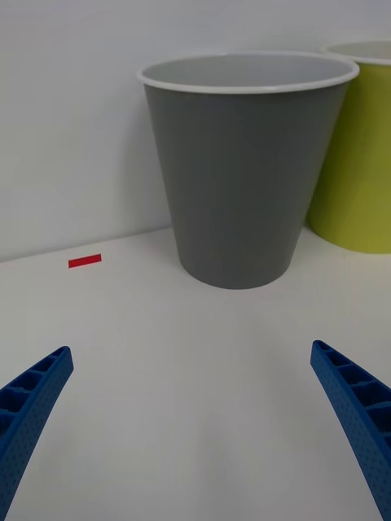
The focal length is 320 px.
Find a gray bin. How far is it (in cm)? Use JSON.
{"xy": [239, 172], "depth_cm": 29.1}
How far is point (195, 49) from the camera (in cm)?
37.9
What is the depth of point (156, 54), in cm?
36.9
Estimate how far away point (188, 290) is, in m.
0.405
